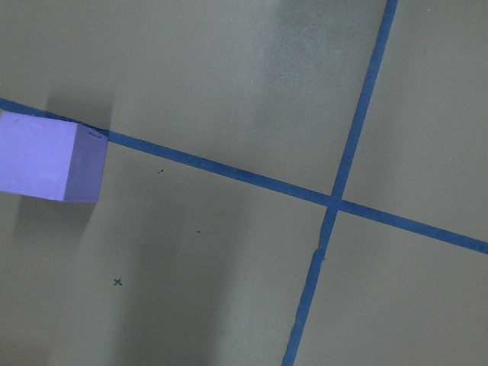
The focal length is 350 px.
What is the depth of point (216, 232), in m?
0.321
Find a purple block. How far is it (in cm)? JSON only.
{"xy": [51, 158], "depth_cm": 26.4}
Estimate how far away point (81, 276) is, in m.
0.319
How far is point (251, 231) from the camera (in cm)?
32.2
